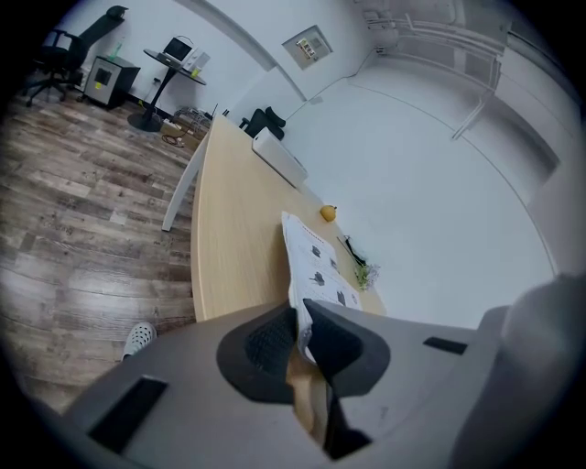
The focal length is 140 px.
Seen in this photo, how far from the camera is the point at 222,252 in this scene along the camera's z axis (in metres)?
0.14

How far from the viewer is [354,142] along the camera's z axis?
44.44 inches

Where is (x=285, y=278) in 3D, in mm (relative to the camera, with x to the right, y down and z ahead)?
(-14, 66, 196)

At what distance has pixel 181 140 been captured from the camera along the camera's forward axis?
3.826 feet

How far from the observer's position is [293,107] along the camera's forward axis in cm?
162.0

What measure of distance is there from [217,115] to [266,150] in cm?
24.2

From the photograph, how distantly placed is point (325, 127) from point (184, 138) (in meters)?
1.67

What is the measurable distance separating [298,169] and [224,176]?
0.39 meters

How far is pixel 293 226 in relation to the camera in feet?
0.69

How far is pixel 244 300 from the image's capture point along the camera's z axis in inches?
4.92

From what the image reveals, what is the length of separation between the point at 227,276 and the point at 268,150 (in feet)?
1.58

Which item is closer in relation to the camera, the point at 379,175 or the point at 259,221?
the point at 259,221

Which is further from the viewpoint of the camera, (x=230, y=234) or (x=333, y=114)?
(x=333, y=114)

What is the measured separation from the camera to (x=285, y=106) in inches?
62.22

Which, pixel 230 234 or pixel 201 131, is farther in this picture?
pixel 201 131

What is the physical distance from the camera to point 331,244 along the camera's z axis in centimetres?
55.0

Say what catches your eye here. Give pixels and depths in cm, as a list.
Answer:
- book (317,261): 20.4 cm

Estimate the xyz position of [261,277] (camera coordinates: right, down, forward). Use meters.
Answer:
(-0.041, 0.054, 0.161)
